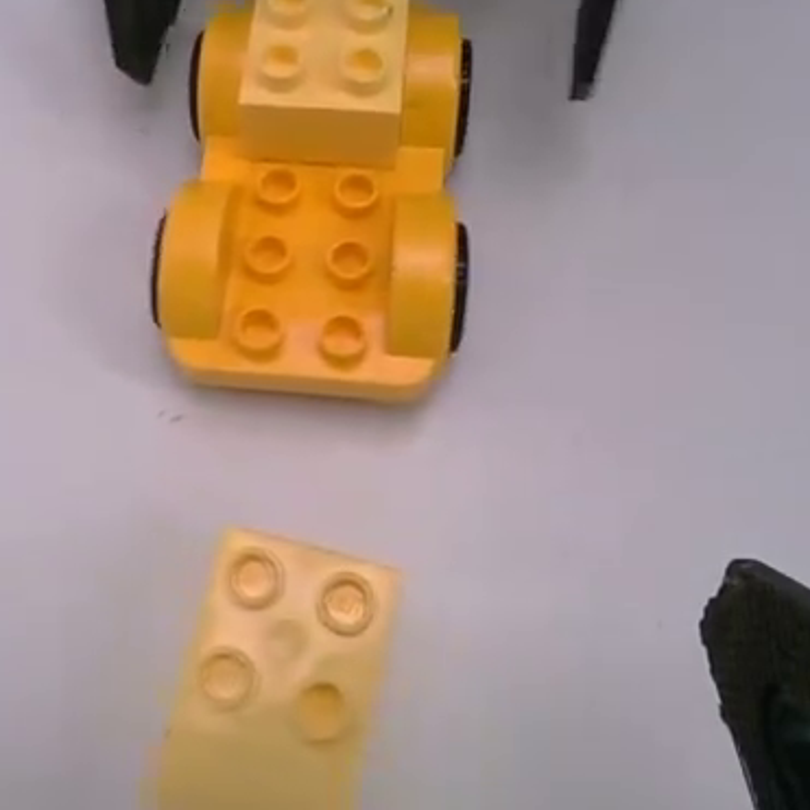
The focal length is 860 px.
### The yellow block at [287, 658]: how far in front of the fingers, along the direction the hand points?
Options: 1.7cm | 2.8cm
2.8cm

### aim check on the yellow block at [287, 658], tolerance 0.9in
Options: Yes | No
No

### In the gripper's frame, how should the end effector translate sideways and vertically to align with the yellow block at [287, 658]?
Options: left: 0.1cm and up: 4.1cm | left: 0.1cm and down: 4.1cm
left: 0.1cm and down: 4.1cm

